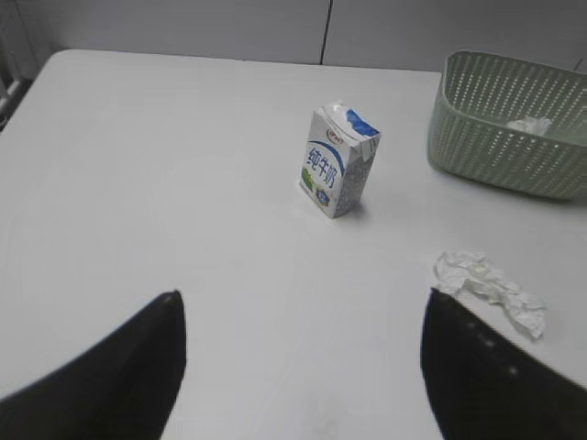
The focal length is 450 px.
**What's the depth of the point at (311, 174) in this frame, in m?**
0.469 meters

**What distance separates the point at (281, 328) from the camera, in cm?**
38.5 centimeters

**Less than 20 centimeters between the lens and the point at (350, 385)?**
no

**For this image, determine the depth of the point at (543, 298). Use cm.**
42.9 centimeters

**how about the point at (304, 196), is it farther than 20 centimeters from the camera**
yes

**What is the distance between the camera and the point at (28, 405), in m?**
0.069 meters

